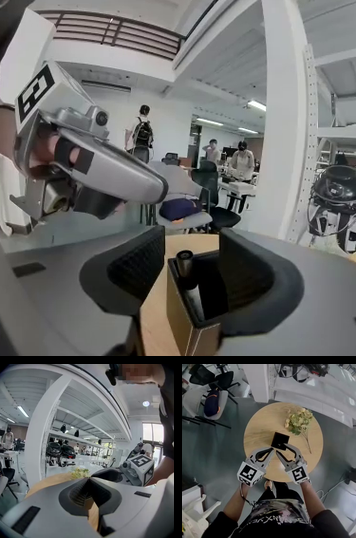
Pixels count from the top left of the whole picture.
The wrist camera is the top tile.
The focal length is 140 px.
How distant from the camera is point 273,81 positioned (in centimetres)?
64.4

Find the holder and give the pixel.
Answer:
(193, 329)

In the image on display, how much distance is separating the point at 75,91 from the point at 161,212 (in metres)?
1.053

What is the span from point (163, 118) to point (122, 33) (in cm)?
240.6

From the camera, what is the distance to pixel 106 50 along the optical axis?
2.102 meters

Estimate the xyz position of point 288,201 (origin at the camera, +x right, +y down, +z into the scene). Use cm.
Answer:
(58.3, 13.7, 64.3)

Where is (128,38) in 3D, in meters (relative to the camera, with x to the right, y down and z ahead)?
(-1.146, -2.926, 2.180)

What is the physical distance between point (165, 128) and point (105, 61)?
2.347 m

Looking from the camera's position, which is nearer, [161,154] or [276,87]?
[276,87]

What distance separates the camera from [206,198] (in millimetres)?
1299

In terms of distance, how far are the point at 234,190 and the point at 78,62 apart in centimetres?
371.4

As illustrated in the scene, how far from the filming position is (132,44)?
7.384 ft

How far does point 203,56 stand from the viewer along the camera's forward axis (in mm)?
1658

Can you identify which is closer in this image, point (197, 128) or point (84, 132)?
point (84, 132)

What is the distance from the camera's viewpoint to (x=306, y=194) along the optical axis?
611mm

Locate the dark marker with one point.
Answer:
(184, 274)

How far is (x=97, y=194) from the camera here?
16.2 cm

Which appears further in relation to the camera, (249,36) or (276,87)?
(249,36)

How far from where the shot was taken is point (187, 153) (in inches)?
183.63
